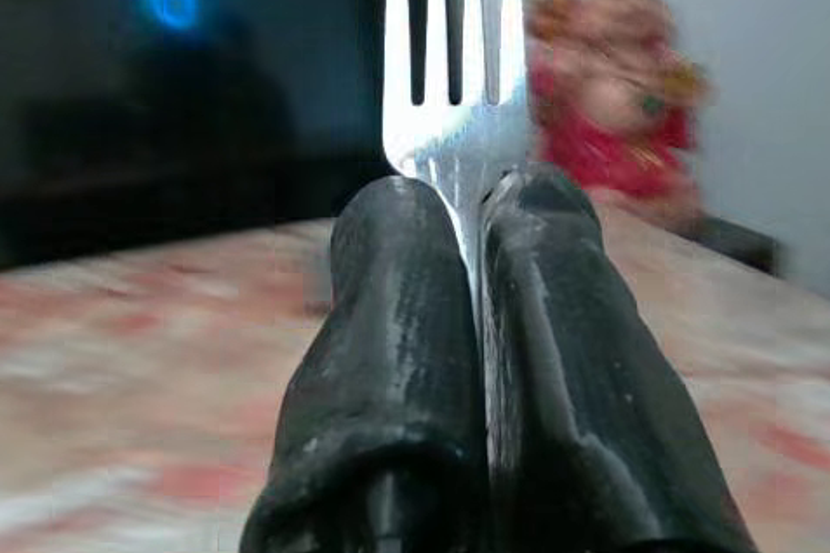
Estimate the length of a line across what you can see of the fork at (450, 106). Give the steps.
True size ≈ 2.2 cm
Endpoints: (383, 106), (526, 106)
Size in pixels = 526 − 383 = 143 px
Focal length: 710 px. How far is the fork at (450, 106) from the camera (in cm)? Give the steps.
Depth = focal length × true size ÷ size in pixels = 710 × 2.2 ÷ 143 = 10.9 cm
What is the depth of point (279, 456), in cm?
7.5
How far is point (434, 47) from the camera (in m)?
0.109
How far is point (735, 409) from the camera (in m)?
0.413
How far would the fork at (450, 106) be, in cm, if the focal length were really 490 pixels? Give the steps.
Depth = focal length × true size ÷ size in pixels = 490 × 2.2 ÷ 143 = 7.5 cm
